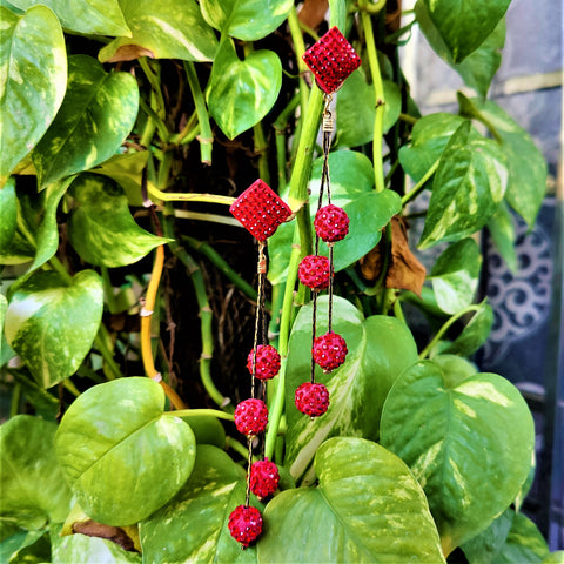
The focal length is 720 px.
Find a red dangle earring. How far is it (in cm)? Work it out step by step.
Pixel: (327, 221)
Edges: (316, 415), (334, 27)
Size in pixels = √((334 − 316)² + (415 − 27)²) = 388 px
Real size ≈ 11.1 cm
Depth = focal length × real size ÷ size in pixels = 720 × 11.1 ÷ 388 = 20.6 cm
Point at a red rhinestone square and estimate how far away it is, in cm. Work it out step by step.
Pixel: (331, 60)
Edges: (327, 93), (336, 27)
Size in pixels = √((336 − 327)² + (93 − 27)²) = 67 px
Real size ≈ 1.8 cm
Depth = focal length × real size ÷ size in pixels = 720 × 1.8 ÷ 67 = 19.3 cm
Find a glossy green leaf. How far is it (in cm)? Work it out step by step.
Pixel: (461, 443)
Edges: (425, 361), (491, 521)
Size in pixels = √((491 − 425)² + (521 − 361)²) = 173 px
Real size ≈ 5.7 cm
Depth = focal length × real size ÷ size in pixels = 720 × 5.7 ÷ 173 = 23.7 cm
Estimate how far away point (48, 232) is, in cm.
24.4
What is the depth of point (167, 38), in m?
0.24
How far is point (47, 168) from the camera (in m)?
0.23
